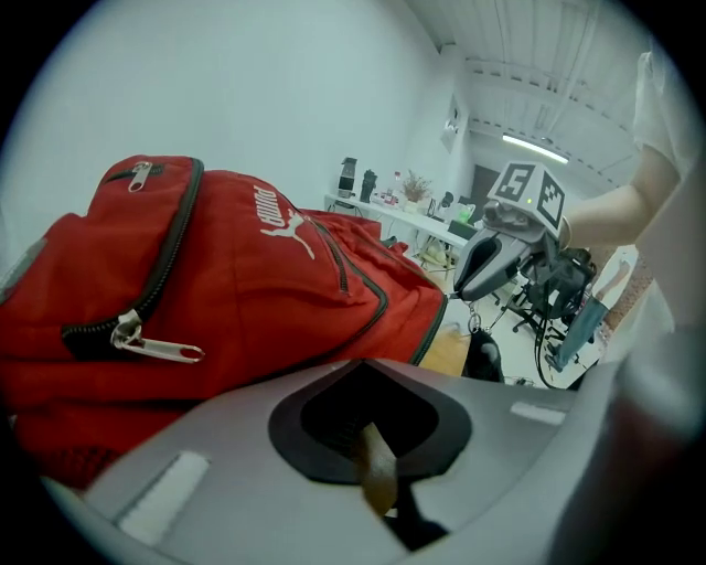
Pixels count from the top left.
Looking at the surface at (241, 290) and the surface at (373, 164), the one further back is the surface at (373, 164).
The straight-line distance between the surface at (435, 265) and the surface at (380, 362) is 2.157 metres.
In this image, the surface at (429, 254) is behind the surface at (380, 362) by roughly 1.884 metres.
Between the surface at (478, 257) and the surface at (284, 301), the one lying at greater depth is the surface at (478, 257).
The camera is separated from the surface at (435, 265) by 1.999 metres.
